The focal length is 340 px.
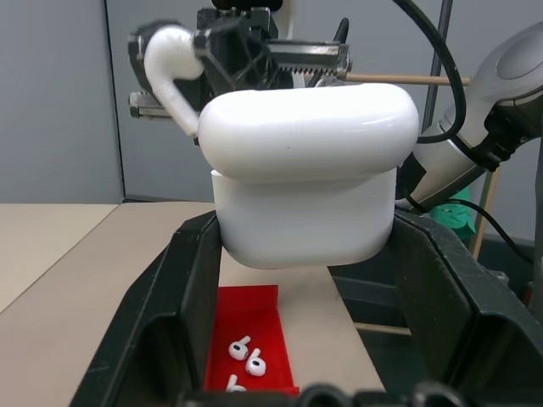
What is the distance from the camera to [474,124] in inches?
11.34

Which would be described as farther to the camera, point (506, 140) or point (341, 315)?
point (341, 315)

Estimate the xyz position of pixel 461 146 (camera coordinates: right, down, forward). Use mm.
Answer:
(172, -54, 300)

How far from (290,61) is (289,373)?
24.8cm

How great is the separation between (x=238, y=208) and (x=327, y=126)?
3.2 cm

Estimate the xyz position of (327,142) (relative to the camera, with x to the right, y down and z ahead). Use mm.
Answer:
(12, -14, 73)

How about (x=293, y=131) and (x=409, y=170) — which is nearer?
(x=293, y=131)

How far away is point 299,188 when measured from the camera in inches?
3.40

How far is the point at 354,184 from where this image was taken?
3.36 inches

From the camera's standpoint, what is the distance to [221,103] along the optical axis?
0.08m

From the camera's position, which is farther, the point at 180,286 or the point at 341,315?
the point at 341,315

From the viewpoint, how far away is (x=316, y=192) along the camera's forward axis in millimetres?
87

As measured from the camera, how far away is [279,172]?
7.8cm

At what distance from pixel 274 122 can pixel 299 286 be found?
36.6cm

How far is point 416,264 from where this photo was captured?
7.8 centimetres

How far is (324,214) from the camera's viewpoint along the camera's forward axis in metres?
0.09

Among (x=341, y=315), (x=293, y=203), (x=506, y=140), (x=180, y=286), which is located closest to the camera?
(x=180, y=286)

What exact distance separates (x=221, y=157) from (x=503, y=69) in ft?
0.96

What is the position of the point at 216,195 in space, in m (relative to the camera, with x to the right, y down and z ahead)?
(-0.015, -0.003, 0.092)

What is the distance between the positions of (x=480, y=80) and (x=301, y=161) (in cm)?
28.8

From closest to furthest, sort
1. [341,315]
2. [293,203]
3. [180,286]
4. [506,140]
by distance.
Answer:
[180,286]
[293,203]
[506,140]
[341,315]

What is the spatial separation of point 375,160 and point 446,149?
0.27 meters

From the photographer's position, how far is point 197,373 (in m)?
0.07
